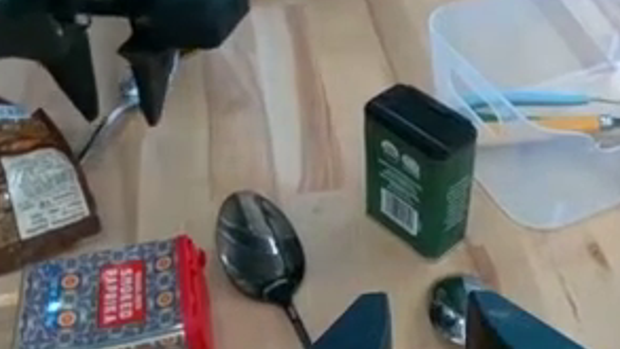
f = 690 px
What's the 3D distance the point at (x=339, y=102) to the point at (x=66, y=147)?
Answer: 186 mm
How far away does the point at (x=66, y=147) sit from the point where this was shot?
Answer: 461 mm
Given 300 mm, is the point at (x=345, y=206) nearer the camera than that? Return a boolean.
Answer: false
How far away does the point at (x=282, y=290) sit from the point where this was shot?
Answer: 369 mm
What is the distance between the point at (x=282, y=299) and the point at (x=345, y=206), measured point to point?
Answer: 80 mm
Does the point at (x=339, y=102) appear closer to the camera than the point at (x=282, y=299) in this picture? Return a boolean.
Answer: false
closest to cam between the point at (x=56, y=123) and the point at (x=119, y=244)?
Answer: the point at (x=119, y=244)
